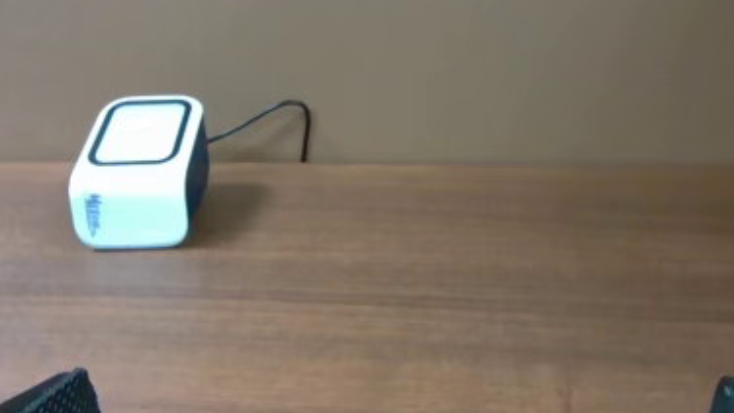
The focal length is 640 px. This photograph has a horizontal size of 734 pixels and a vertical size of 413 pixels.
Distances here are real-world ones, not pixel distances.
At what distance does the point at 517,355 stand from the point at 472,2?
32.7 centimetres

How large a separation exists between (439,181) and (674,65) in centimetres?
24.3

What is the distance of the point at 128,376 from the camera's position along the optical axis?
383 mm

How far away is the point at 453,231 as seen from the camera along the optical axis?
1.688ft

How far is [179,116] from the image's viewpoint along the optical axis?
536mm

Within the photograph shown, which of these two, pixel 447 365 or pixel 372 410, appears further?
pixel 447 365

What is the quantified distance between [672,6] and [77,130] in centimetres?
59.3

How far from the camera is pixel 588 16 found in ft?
1.821

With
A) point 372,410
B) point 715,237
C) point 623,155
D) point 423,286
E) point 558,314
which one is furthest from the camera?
point 623,155

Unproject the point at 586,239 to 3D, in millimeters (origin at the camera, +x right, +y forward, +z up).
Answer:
(173, 492, -26)

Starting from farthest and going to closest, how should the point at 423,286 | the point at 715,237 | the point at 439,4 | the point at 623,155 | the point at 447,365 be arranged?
the point at 623,155
the point at 439,4
the point at 715,237
the point at 423,286
the point at 447,365

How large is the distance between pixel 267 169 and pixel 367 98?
0.398 ft

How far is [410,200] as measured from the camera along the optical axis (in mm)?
563

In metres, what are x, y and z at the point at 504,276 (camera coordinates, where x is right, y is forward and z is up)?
(0.099, 0.455, -0.050)

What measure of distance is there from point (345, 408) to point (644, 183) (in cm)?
37.2

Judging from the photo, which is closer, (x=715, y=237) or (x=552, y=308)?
(x=552, y=308)

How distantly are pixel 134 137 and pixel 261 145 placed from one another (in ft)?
0.510

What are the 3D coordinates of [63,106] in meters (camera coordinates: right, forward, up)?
(-0.307, 0.656, 0.102)

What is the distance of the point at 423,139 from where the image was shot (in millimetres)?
630

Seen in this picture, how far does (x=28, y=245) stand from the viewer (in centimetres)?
52.4

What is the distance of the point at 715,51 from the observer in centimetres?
55.7

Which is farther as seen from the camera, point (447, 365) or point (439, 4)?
point (439, 4)

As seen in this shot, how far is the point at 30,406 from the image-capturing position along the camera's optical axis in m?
0.083
